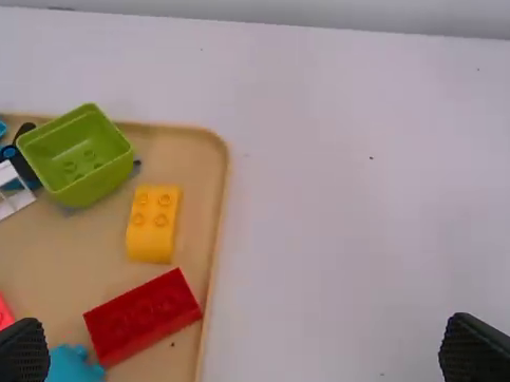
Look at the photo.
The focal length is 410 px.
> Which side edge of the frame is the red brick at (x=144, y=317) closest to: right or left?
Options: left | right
left
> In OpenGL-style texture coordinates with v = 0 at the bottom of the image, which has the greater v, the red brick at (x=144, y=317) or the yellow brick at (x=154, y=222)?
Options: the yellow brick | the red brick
the yellow brick
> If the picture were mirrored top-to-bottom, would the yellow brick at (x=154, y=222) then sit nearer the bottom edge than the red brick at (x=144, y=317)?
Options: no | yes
yes
